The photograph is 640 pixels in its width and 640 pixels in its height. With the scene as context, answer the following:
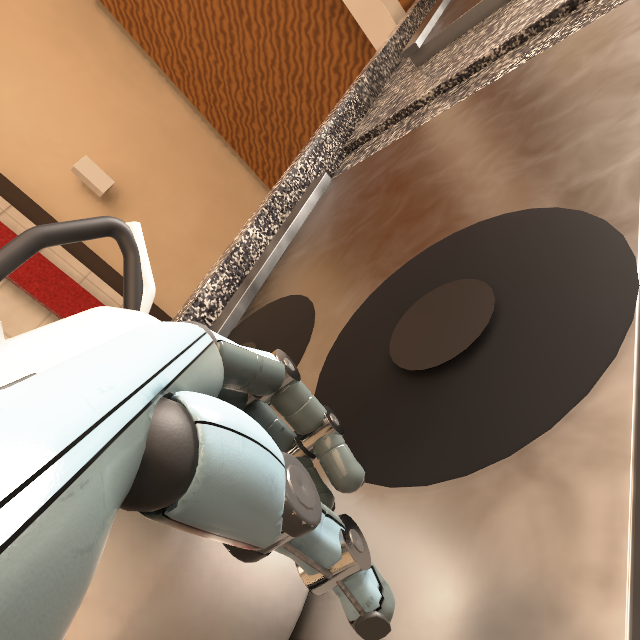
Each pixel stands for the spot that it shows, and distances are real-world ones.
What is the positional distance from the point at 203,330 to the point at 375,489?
0.196 metres

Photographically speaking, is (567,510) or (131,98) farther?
(131,98)

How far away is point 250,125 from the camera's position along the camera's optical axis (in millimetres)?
2101

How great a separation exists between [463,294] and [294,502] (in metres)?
0.271

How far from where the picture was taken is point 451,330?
13.58 inches

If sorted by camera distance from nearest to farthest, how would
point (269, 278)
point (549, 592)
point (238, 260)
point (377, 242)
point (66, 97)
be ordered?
point (549, 592)
point (377, 242)
point (269, 278)
point (238, 260)
point (66, 97)

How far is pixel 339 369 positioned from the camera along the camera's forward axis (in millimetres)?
425

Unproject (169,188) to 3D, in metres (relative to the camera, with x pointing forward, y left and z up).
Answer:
(2.035, 0.636, 0.556)

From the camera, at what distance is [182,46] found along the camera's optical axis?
6.370 ft

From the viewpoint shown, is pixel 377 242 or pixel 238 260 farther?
pixel 238 260

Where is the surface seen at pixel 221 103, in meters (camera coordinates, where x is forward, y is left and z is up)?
(2.075, 0.424, 0.933)

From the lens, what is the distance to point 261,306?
0.685 m

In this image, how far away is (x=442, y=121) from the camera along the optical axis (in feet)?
2.310

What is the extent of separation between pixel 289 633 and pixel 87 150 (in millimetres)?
1972

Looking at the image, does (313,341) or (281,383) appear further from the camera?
(313,341)

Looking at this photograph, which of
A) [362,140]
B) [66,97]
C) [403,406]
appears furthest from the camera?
[66,97]

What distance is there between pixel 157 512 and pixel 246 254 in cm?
76.0

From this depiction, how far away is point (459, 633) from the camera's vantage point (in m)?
0.211

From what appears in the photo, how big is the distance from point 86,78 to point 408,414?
210.0cm

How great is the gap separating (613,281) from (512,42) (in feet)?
2.257

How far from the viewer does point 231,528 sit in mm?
115

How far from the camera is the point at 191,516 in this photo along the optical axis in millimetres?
106

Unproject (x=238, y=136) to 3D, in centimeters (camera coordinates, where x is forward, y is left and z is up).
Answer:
(217.4, 36.8, 82.8)
